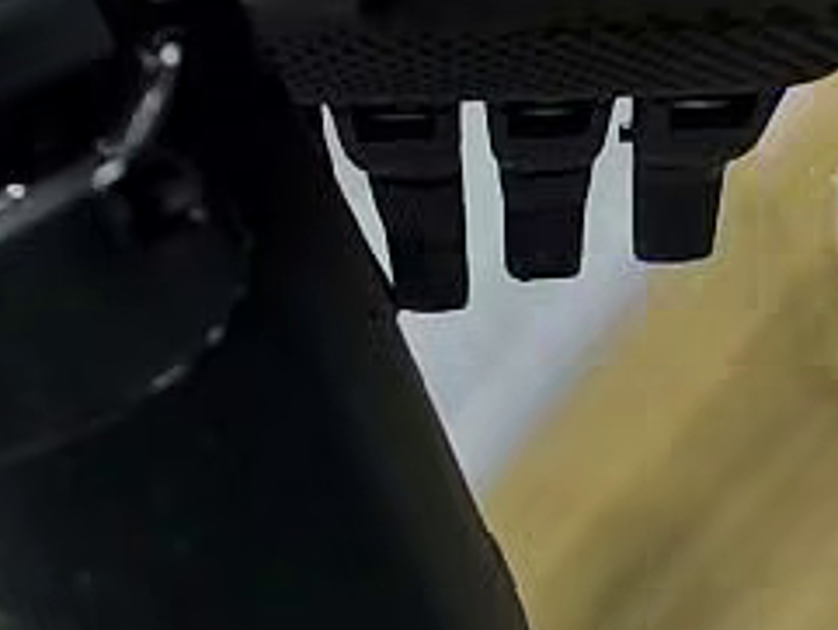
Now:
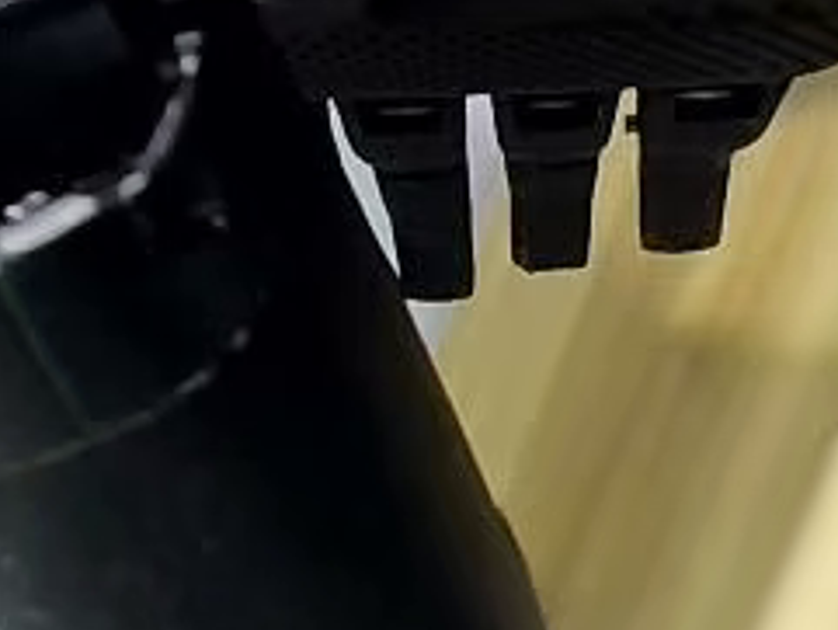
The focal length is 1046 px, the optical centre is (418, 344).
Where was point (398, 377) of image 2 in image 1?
on the gripper
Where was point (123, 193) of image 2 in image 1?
on the gripper
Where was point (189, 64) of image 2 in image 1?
on the gripper
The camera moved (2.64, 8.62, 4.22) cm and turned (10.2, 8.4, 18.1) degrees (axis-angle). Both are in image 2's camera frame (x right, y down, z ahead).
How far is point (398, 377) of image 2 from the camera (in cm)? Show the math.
Same point in image 1: it moves with the camera, so can't triangulate
Depth by eye ≈ 6.3 cm
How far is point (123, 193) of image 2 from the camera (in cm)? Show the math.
Same point in image 1: it moves with the camera, so can't triangulate
Depth by eye ≈ 5.1 cm
